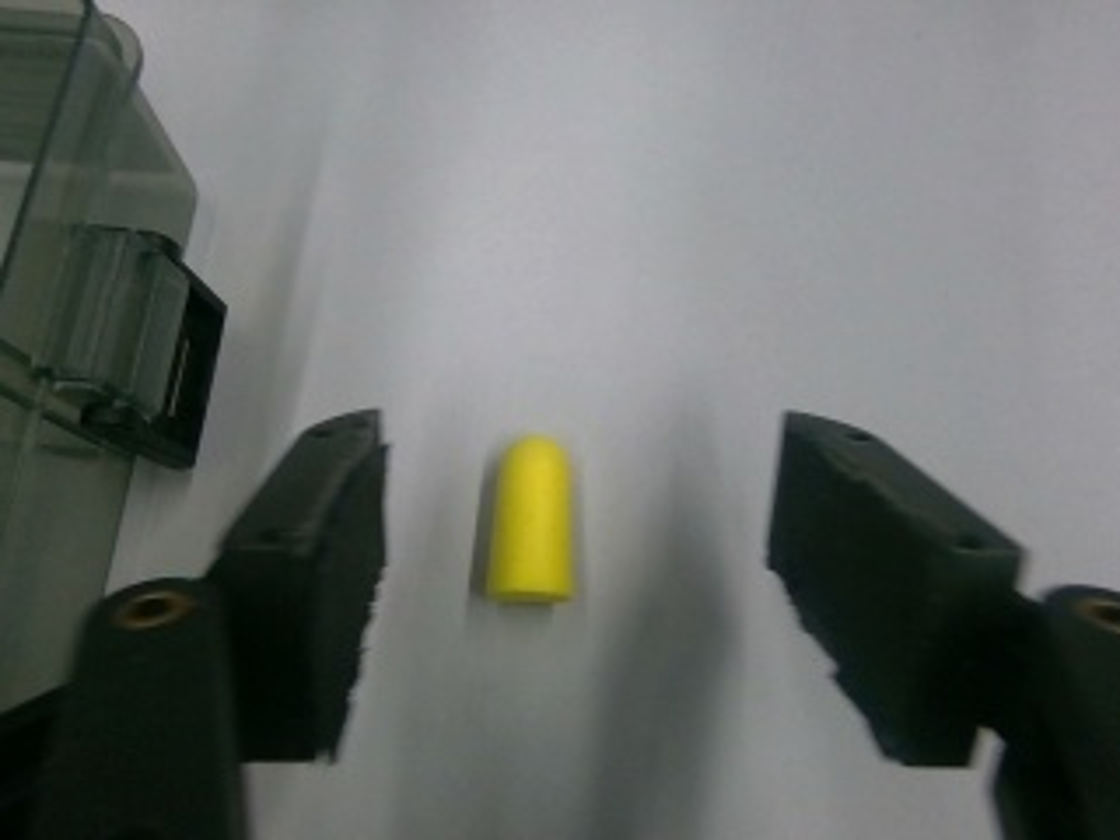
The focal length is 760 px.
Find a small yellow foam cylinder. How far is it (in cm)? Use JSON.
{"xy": [530, 519], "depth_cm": 10.8}
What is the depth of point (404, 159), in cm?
13.8
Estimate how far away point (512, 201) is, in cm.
13.6
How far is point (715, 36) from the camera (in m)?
0.15
